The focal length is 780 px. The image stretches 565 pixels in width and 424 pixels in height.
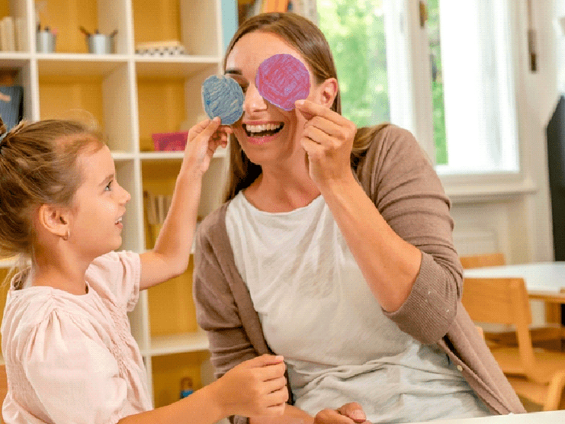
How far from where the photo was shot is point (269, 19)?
1636mm

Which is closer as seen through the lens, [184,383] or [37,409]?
[37,409]

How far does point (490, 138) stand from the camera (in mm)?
4950

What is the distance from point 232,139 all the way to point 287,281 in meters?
0.39

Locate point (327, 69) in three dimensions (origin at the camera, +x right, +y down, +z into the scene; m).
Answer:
(0.09, -0.30, 1.65)

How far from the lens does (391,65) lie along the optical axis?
4620 mm

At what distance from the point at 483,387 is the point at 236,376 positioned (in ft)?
1.79

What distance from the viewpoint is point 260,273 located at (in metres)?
1.56

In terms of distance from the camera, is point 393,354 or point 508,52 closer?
point 393,354

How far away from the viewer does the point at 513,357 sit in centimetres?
319

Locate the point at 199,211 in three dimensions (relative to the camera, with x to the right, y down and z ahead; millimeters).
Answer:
(-392, -2, 3673)

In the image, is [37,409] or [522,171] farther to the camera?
[522,171]

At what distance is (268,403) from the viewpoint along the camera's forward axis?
1044mm

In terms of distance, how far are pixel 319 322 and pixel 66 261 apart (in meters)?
0.48

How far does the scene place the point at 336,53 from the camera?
14.6ft

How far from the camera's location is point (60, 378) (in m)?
1.12

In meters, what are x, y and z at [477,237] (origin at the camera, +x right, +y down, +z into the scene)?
(1.18, 0.16, 4.85)

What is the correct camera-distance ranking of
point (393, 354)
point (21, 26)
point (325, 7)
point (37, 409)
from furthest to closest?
point (325, 7)
point (21, 26)
point (393, 354)
point (37, 409)

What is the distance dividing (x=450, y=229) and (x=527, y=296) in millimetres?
1433

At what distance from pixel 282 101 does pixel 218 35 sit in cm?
209

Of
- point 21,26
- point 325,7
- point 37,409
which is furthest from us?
point 325,7

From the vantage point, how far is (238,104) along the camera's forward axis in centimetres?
156

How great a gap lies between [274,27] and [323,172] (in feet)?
1.42
